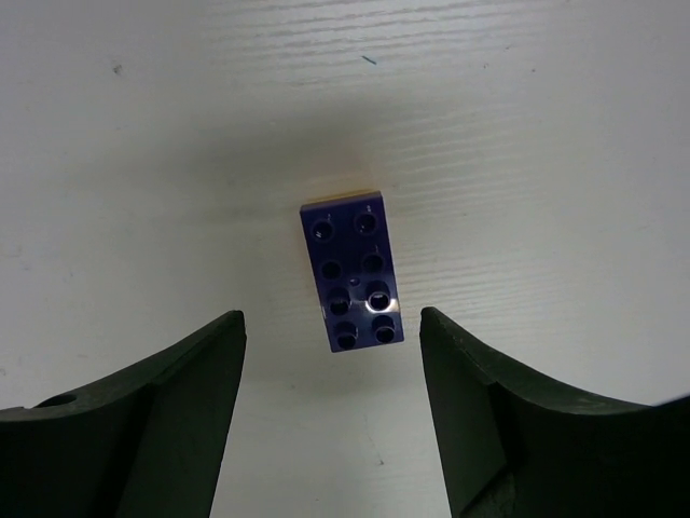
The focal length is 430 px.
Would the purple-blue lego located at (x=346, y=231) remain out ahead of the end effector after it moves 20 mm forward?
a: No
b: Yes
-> b
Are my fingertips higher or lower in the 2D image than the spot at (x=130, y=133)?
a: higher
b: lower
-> b
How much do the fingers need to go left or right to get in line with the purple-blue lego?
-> Right 5 mm
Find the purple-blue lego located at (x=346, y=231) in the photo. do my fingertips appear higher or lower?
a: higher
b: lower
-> b
